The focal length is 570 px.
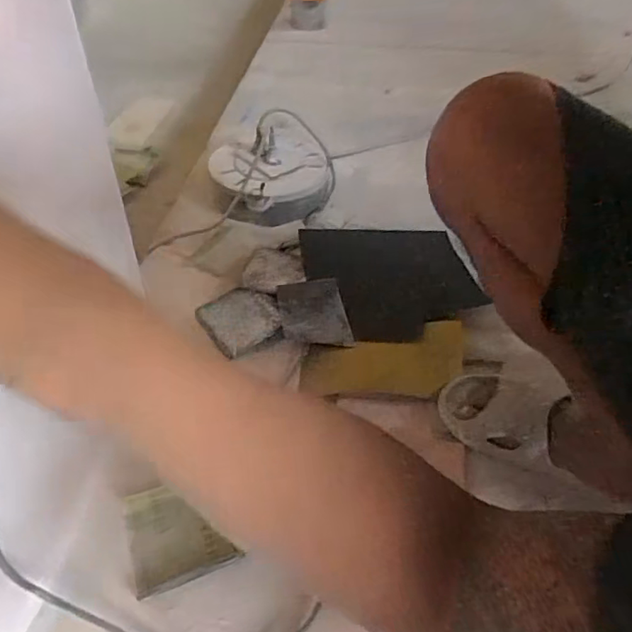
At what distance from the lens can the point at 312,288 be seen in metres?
0.876

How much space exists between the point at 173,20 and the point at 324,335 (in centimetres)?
175.9

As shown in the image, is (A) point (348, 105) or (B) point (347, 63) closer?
(A) point (348, 105)

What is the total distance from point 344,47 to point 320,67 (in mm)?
166

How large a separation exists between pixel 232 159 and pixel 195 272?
0.258 meters

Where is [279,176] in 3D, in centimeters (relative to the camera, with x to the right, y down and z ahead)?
(-6.6, -25.1, 102.0)

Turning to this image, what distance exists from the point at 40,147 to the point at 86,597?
425 mm

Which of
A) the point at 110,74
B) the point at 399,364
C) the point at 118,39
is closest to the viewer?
the point at 399,364

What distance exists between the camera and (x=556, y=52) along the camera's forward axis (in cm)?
158.7

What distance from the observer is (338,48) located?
1.624m

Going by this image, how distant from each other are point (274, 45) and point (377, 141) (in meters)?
0.535

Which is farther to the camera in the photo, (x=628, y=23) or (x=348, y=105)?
(x=628, y=23)

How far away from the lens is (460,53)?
1628 millimetres

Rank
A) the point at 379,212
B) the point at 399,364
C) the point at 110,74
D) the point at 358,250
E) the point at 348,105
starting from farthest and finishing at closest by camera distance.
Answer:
the point at 110,74
the point at 348,105
the point at 379,212
the point at 358,250
the point at 399,364

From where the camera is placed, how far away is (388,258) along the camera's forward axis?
92.0 centimetres

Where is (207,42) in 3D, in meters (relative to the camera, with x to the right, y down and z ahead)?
(-0.409, -1.036, 2.148)

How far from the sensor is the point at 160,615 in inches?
22.02

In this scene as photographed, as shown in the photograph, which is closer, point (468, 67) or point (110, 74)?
point (468, 67)

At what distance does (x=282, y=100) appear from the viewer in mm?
1379

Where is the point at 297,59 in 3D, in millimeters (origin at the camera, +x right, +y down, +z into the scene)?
(-51, -691, 1532)

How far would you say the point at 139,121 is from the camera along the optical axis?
5.300ft

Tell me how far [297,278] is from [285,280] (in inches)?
0.77

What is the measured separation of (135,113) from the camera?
5.273 ft
